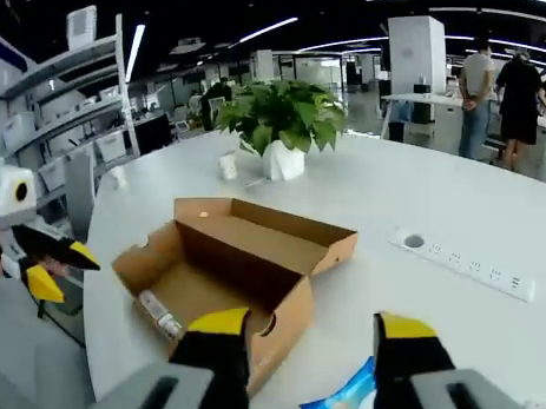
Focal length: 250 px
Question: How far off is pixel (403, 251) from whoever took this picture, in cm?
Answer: Around 38.8 cm

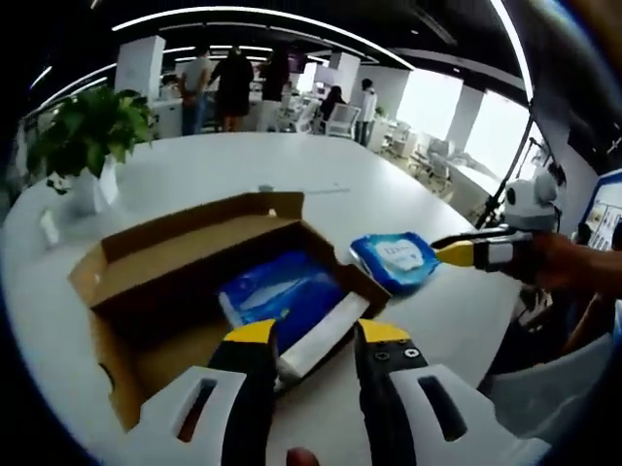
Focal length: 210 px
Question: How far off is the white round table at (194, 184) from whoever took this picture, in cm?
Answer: Around 43.8 cm

